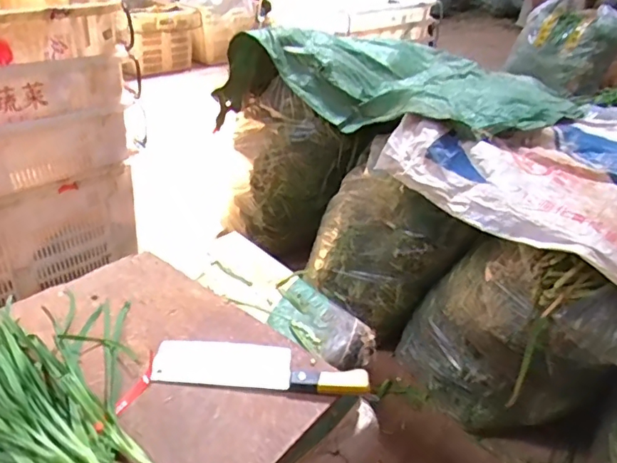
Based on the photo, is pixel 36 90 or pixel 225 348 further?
pixel 36 90

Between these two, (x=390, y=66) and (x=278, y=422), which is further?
(x=390, y=66)

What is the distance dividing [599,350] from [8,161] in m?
1.10

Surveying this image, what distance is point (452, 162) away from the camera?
2.880 feet

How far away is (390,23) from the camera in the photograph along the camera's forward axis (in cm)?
207.9

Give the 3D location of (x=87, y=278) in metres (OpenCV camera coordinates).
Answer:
(-0.336, 0.071, 0.795)

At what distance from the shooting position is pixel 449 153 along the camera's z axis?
0.88m

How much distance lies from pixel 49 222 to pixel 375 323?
0.76 meters

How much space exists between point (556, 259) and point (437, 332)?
1.107 feet

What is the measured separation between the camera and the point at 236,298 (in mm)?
796

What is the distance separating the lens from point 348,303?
45.90 inches

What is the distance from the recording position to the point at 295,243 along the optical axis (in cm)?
141.8

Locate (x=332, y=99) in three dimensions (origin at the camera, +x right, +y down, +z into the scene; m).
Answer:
(0.053, -0.293, 1.156)

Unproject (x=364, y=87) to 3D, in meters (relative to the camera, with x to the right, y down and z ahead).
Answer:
(0.128, -0.330, 1.194)

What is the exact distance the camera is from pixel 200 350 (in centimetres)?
68.9

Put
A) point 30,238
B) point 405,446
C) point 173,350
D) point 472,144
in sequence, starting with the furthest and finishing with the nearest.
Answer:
point 30,238 → point 405,446 → point 472,144 → point 173,350

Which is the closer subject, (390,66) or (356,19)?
(390,66)

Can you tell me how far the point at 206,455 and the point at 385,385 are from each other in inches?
24.71

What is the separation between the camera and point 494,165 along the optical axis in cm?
85.5

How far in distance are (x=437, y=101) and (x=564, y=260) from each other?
0.41m

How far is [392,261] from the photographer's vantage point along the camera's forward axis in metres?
1.06

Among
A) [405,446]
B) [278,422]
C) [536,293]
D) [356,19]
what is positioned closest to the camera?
[278,422]

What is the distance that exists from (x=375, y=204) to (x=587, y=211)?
1.275ft
